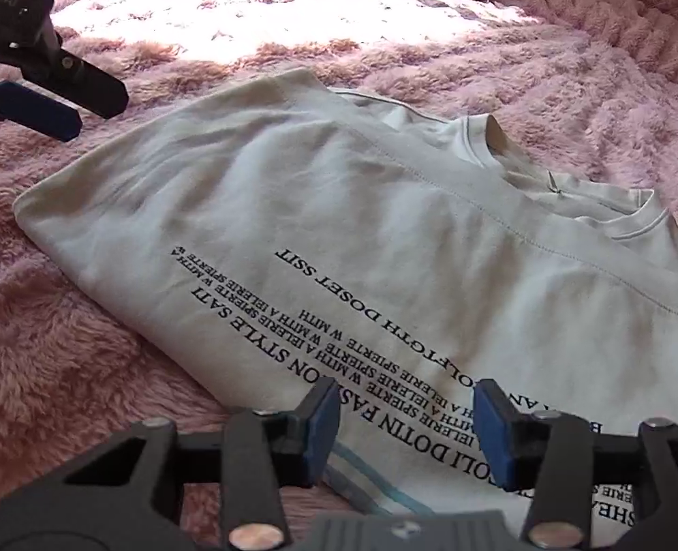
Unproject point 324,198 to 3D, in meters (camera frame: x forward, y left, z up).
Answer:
(0.301, 0.009, 0.046)

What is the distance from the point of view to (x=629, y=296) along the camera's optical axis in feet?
0.945

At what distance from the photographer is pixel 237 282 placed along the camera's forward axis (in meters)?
0.237

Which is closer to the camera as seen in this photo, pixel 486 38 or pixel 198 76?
pixel 198 76

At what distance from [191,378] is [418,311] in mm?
112

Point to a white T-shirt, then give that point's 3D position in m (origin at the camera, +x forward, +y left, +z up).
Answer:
[414, 246], at (0.281, -0.042, 0.016)

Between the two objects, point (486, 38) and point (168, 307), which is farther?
point (486, 38)

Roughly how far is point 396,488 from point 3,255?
0.227 metres

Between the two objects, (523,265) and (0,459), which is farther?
(523,265)

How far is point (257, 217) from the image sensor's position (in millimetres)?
275

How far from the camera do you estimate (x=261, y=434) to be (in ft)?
0.290

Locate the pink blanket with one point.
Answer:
(652, 97)

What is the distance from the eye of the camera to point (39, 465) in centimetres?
16.3

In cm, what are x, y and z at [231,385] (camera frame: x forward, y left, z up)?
(20.1, 4.4, -4.4)

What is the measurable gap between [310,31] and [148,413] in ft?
1.731

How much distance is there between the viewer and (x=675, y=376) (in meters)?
0.239

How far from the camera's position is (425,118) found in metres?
0.430

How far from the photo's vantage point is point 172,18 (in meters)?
0.536

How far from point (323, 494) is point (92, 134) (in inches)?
11.38
